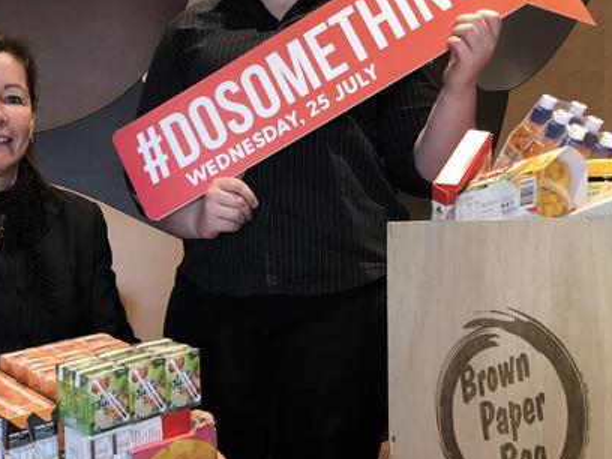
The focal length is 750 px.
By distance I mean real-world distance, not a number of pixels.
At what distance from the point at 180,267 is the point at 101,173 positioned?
4.65 m

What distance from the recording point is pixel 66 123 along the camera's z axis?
5.72 metres

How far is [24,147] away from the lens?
57.1 inches

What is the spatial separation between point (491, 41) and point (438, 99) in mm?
124

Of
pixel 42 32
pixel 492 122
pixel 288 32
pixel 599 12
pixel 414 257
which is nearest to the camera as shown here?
pixel 414 257

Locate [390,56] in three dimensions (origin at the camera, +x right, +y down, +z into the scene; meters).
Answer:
(0.14, -0.29, 1.23)

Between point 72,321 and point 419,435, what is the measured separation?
722mm

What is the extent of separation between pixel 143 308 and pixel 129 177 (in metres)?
4.76

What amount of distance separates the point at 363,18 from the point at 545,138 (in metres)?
0.37

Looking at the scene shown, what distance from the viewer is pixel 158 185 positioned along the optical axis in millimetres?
1280

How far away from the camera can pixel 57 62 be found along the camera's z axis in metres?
5.69

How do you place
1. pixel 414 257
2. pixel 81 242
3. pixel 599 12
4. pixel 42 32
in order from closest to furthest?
1. pixel 414 257
2. pixel 81 242
3. pixel 599 12
4. pixel 42 32

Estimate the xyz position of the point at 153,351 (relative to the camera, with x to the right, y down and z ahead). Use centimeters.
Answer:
(-21, 17, 102)

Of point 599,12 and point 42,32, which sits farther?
point 42,32

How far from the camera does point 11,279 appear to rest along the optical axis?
138 cm

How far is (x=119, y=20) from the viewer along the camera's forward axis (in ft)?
18.8

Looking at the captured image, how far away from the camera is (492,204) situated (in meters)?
0.97

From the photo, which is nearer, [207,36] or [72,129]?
[207,36]

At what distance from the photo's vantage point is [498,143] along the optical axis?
2830 millimetres

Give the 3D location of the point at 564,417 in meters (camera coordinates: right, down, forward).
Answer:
(0.29, 0.21, 0.90)

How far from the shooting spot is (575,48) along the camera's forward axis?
2.12 m

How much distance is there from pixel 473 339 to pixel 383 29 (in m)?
0.54

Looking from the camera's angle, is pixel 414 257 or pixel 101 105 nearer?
pixel 414 257
